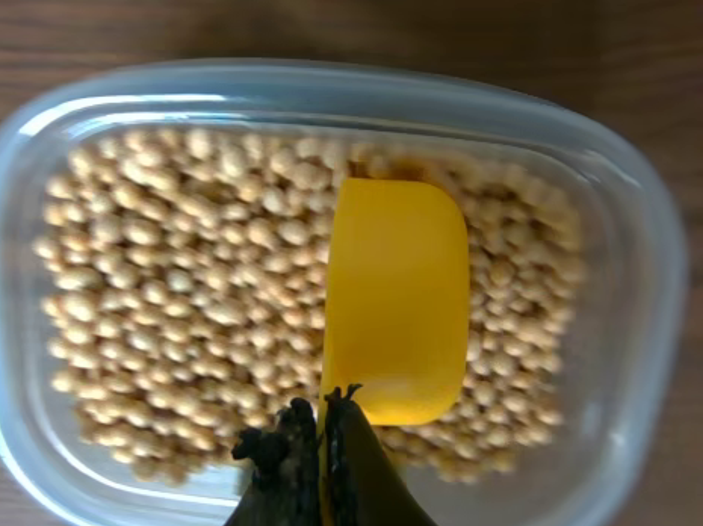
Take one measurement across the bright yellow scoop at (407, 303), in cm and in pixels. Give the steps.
Actual size: about 3.3 cm
Edge pixels: (327, 299), (468, 306)
Apparent size = sqrt((468 - 327)^2 + (306 - 299)^2) = 141 px
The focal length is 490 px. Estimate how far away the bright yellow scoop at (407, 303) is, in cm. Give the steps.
Depth = focal length * actual size / apparent size = 490 * 3.3 / 141 = 11.5 cm
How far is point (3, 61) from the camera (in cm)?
17.0
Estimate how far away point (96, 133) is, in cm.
11.1
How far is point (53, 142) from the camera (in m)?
0.11
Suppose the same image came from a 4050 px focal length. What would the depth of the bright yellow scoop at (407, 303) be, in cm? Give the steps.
Depth = focal length * actual size / apparent size = 4050 * 3.3 / 141 = 94.8 cm
